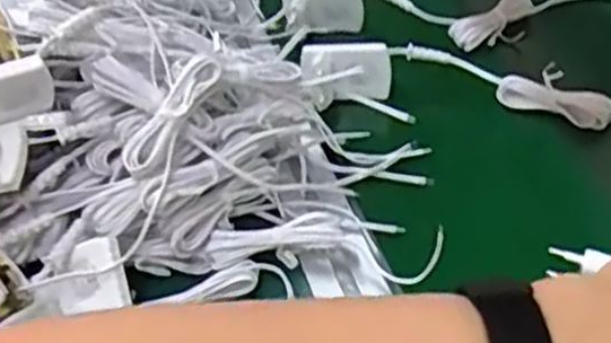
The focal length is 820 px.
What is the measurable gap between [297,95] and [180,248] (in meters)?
0.120

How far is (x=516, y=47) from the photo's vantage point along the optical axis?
0.607 metres

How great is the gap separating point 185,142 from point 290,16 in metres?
0.189

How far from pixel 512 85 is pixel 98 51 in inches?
10.51

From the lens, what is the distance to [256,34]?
1.988ft

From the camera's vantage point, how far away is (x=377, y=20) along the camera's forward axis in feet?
2.052

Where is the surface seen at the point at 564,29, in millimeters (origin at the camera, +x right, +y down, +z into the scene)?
(197, -108, 609)

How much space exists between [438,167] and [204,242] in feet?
0.603

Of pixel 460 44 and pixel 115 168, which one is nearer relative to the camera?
pixel 115 168

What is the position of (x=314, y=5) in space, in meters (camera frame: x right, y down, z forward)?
(0.007, -0.125, 0.613)

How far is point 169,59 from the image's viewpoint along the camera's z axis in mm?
463

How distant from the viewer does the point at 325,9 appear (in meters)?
0.621

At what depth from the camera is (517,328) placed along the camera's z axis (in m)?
0.265

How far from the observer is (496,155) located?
0.545m

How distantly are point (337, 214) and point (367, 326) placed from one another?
0.662ft

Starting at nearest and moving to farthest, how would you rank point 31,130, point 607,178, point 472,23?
point 31,130
point 607,178
point 472,23

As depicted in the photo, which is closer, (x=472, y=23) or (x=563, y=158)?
(x=563, y=158)

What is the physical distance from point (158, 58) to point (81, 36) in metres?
0.042

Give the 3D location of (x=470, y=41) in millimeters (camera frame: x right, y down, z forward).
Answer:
(122, -97, 598)

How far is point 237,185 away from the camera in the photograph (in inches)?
18.58

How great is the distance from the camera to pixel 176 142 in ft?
1.484

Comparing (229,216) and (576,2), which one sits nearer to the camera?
(229,216)

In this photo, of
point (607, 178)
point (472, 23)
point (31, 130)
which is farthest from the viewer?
point (472, 23)
